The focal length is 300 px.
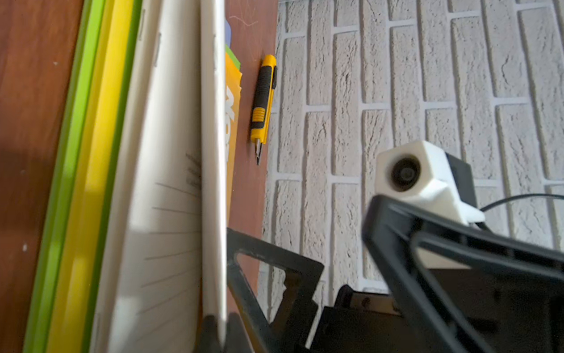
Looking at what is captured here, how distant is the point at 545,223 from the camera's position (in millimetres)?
484

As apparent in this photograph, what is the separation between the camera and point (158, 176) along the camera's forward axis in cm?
10.6

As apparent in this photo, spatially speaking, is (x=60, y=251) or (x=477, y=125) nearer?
(x=60, y=251)

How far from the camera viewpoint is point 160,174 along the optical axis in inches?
4.19

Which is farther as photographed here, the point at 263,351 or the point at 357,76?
the point at 357,76

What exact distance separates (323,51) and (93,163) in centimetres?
55.3

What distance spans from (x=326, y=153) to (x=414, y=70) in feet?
0.65

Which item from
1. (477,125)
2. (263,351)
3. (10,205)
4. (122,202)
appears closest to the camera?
(10,205)

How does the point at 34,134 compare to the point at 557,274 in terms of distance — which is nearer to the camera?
the point at 34,134

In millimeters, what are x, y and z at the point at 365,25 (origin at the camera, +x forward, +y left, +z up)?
(581, -148, 263)

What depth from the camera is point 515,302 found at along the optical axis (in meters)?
0.12

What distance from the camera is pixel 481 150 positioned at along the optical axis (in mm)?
511

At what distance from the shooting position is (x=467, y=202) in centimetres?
18.9

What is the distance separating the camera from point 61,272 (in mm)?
82

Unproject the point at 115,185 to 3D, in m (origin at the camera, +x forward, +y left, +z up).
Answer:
(0.094, 0.057, -0.003)

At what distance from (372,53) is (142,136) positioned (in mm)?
546

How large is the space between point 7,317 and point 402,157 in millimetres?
197

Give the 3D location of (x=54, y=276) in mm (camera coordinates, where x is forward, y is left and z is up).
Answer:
(82, 69, -29)

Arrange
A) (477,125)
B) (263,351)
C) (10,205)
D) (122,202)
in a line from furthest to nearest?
1. (477,125)
2. (263,351)
3. (122,202)
4. (10,205)

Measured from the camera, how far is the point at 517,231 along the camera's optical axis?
484mm

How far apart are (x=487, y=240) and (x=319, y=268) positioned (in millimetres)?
103

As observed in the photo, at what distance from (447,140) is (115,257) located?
528 millimetres

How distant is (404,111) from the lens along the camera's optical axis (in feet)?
1.76
